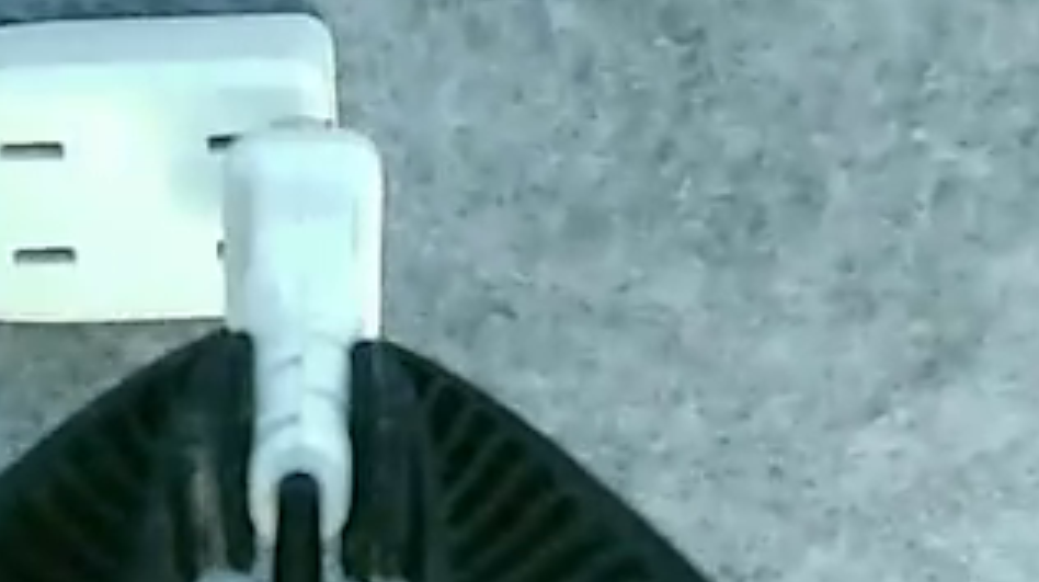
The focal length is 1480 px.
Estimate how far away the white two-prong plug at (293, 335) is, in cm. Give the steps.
Physical size: about 1.2 cm
Opposite edges: (248, 335), (376, 335)
Size in pixels = 376 - 248 = 128 px
Distance from the camera = focal length * physical size / size in pixels = 1480 * 1.2 / 128 = 13.9 cm
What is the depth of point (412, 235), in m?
0.18
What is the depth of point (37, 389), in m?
0.19
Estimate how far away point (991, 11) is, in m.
0.17
